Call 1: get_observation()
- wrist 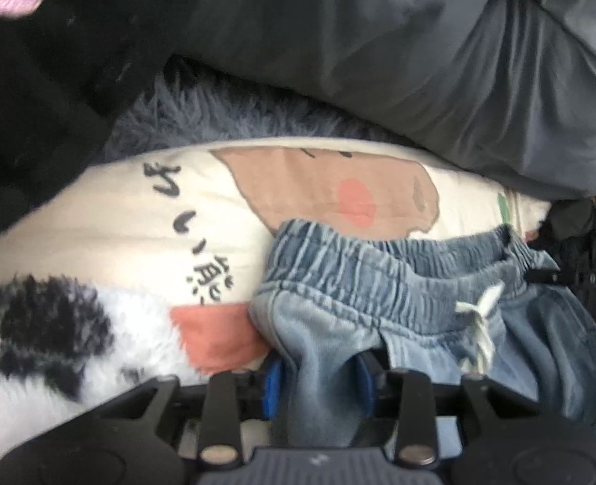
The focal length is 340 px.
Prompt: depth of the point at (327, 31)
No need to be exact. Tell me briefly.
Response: The camera is 15 cm from the point at (327, 31).

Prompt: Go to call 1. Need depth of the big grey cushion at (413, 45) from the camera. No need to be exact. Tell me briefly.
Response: 16 cm from the camera.

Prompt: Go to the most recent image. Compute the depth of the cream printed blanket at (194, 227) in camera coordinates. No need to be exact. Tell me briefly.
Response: Around 13 cm.

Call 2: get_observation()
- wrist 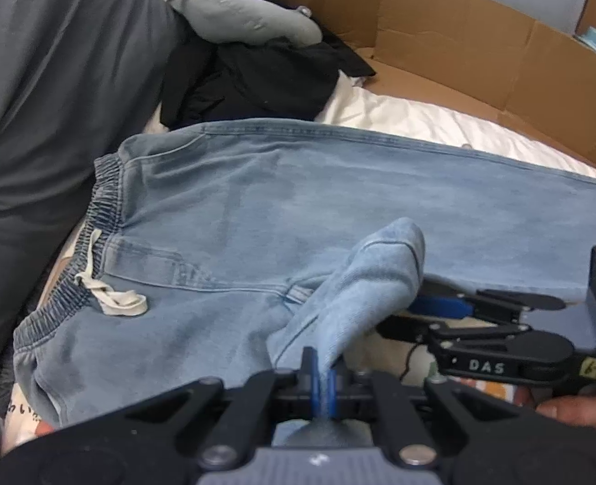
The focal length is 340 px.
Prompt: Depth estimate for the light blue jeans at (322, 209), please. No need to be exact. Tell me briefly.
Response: The light blue jeans at (322, 209) sits about 37 cm away.

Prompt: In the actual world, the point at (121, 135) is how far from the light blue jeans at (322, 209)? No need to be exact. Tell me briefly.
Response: Somewhere around 32 cm.

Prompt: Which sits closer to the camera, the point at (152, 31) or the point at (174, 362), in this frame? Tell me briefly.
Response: The point at (174, 362), by the look of it.

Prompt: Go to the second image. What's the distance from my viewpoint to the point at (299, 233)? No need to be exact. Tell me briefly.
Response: Close to 35 cm.

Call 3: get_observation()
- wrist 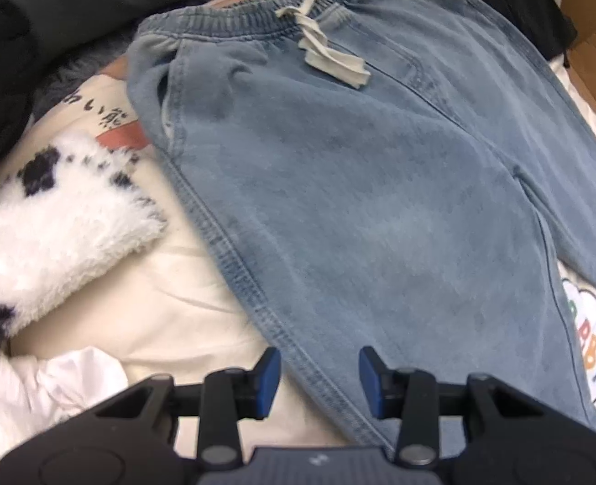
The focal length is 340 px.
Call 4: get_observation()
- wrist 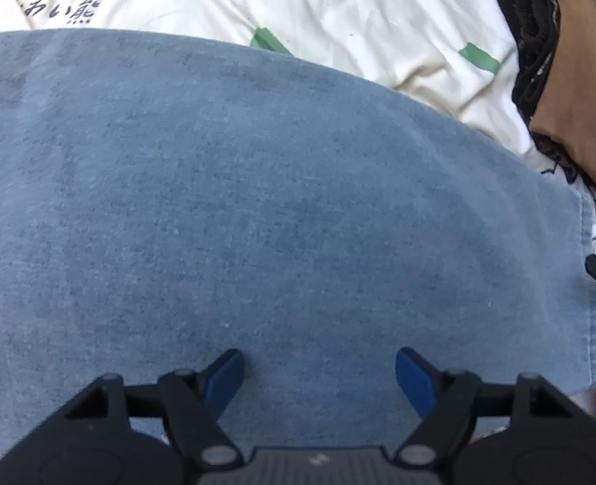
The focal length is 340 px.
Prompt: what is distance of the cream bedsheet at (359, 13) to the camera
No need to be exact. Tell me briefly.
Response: Close to 22 cm.

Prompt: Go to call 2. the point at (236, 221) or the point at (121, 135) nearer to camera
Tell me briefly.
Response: The point at (236, 221) is nearer.

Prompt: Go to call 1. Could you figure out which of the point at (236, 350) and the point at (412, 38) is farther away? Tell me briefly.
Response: Looks like the point at (412, 38).

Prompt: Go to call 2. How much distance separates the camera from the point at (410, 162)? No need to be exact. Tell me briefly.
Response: The camera is 40 cm from the point at (410, 162).

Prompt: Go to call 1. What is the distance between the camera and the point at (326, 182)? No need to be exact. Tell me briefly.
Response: About 19 cm.

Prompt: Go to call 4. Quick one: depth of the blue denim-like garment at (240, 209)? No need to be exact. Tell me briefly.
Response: Somewhere near 15 cm.

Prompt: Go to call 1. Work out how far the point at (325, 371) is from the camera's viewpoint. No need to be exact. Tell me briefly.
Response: Roughly 12 cm.

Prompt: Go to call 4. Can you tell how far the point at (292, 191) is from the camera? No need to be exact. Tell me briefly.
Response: It's roughly 16 cm from the lens.

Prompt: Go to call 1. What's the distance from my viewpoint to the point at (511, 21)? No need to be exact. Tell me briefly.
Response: Estimated at 16 cm.

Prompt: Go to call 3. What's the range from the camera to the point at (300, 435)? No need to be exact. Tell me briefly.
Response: It's about 19 cm away.

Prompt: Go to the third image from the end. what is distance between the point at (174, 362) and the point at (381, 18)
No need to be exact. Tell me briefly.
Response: Around 67 cm, point to point.

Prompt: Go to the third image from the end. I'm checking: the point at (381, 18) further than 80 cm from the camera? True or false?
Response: False

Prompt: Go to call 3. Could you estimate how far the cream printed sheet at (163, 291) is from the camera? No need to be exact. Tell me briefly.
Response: Approximately 21 cm.

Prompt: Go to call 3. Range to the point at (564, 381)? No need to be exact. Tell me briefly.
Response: It's 24 cm away.

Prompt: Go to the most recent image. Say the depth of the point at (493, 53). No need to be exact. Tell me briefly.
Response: Approximately 25 cm.

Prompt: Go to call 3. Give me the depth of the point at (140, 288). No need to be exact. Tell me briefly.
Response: Approximately 20 cm.

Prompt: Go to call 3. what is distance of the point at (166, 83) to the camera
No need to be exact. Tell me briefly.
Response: It's 24 cm away.

